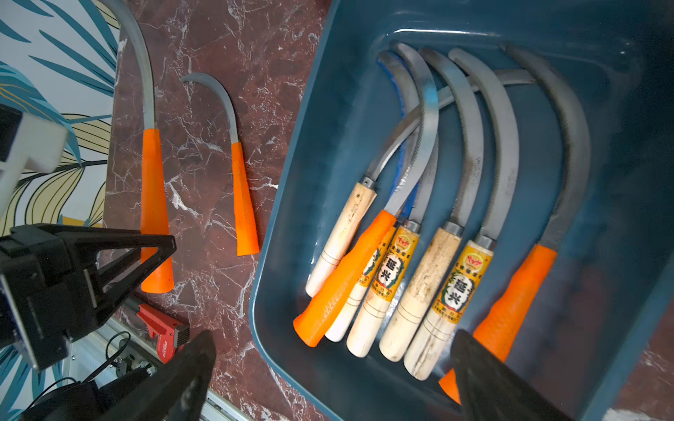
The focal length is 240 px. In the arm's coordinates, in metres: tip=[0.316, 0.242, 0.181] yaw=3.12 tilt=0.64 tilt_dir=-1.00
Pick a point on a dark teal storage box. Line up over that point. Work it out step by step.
Dark teal storage box: pixel (602, 299)
Going straight down, the gripper lands at: (389, 273)
Gap right in the picture: about 0.138 m
Gap up in the picture: about -0.001 m
Picture right, in the arm's axes = (cos(yaw), sin(yaw)) = (cos(3.12), sin(3.12)) = (-1.000, 0.022)
Picture up, in the arm's axes = (-sin(yaw), cos(yaw)) = (-0.022, -1.000)
Move = gap right * picture right + gap up * picture up = 0.138 * (-1.000, 0.022) + (-0.001) * (-0.022, -1.000) = (-0.138, 0.004) m
Goal = tip + move = (0.316, 0.242) + (-0.138, 0.004) = (0.178, 0.246) m
Length of the move = sqrt((-0.138)^2 + 0.004^2) = 0.138 m
Already lined up (within 0.02 m)? 0.138 >= 0.02, so no
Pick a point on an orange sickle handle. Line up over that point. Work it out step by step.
Orange sickle handle: pixel (312, 323)
Going straight down, the gripper lands at: (389, 273)
Gap right in the picture: about -0.073 m
Gap up in the picture: about -0.049 m
Picture right, in the arm's axes = (cos(yaw), sin(yaw)) = (cos(3.12), sin(3.12)) = (-1.000, 0.022)
Picture up, in the arm's axes = (-sin(yaw), cos(yaw)) = (-0.022, -1.000)
Move = gap right * picture right + gap up * picture up = -0.073 * (-1.000, 0.022) + (-0.049) * (-0.022, -1.000) = (0.074, 0.047) m
Goal = tip + move = (0.316, 0.242) + (0.074, 0.047) = (0.390, 0.289) m
Length of the move = sqrt(0.074^2 + 0.047^2) = 0.088 m
Already lined up (within 0.02 m)? 0.088 >= 0.02, so no
